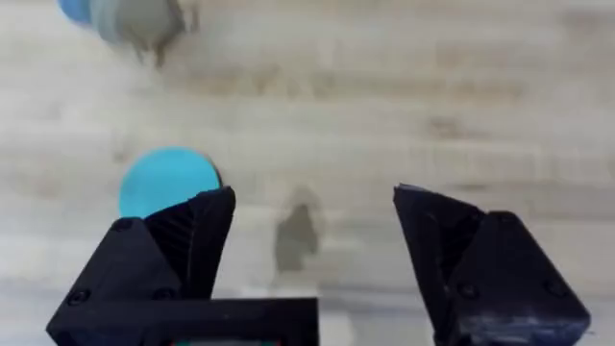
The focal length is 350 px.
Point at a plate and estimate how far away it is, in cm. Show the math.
Location: (164, 181)
Opposite edges: (119, 195), (208, 160)
Size in the image = √((208 − 119)² + (195 − 160)²) = 96 px
Real size ≈ 10.8 cm
Distance = focal length × real size / size in the image = 350 × 10.8 / 96 = 39.4 cm
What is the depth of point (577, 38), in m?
0.438
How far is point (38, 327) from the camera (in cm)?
37.8
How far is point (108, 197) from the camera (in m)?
0.406
